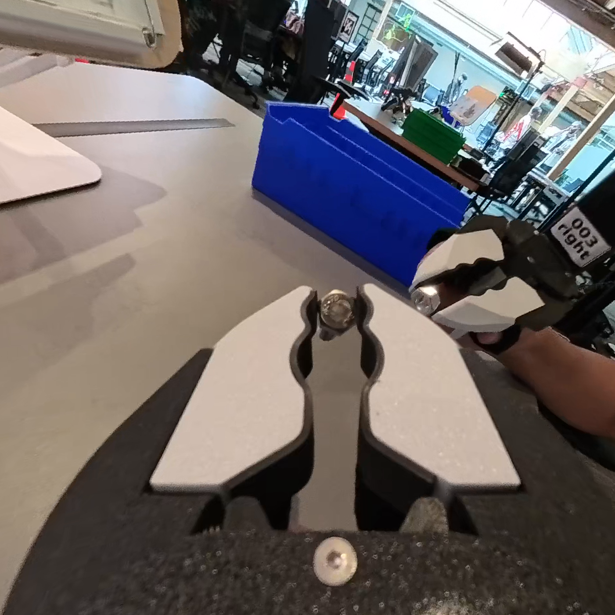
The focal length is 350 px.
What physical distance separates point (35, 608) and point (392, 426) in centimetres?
6.0

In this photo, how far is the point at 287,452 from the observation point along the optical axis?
6.8cm

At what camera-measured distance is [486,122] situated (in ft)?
13.212

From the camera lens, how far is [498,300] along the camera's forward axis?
212 millimetres

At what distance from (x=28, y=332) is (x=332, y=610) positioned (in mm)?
236

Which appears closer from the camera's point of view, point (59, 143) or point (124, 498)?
point (124, 498)

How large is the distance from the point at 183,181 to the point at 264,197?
0.335 feet

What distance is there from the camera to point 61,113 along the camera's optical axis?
0.420 m

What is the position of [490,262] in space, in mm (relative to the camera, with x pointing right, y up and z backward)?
(127, 32, -233)

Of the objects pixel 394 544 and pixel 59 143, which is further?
pixel 59 143

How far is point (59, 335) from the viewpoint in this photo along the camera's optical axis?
223 mm

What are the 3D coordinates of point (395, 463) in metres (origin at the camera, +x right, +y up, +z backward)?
(0.017, -0.030, -0.065)

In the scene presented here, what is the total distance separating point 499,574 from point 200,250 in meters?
0.330

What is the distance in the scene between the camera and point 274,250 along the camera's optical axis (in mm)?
393

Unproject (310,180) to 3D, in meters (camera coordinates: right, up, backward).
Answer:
(0.007, 0.158, -0.443)

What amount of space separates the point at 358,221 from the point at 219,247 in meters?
0.181

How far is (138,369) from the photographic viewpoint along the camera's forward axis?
0.225 metres

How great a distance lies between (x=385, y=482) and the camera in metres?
0.070

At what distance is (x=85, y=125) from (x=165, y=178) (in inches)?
4.29

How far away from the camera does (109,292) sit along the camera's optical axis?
26.1 centimetres
